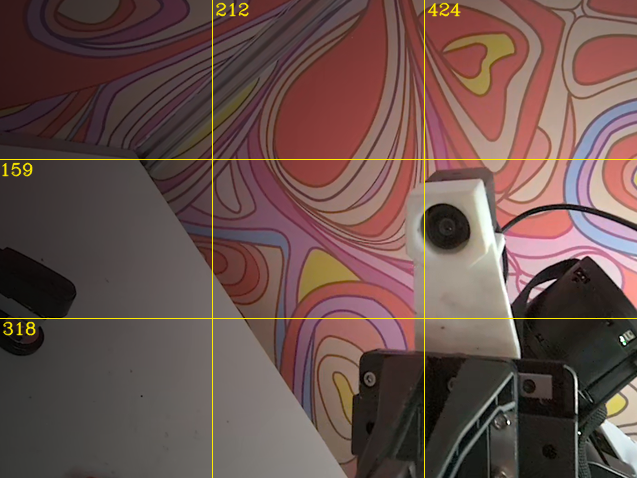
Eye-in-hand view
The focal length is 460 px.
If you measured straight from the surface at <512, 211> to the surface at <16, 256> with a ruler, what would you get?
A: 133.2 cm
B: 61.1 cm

B: 61.1 cm

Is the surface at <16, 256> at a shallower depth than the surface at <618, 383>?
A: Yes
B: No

B: No

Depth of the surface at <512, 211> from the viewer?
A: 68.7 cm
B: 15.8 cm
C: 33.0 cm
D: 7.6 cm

A: 68.7 cm

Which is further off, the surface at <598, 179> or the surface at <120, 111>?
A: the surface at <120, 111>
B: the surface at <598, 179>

A: the surface at <120, 111>

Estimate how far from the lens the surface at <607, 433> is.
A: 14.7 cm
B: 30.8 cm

B: 30.8 cm

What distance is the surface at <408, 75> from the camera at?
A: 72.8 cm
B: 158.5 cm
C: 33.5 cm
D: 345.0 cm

A: 72.8 cm

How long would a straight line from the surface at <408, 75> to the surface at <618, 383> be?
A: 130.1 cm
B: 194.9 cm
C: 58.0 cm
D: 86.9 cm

C: 58.0 cm

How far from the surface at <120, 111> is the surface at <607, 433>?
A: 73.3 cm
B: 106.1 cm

A: 73.3 cm

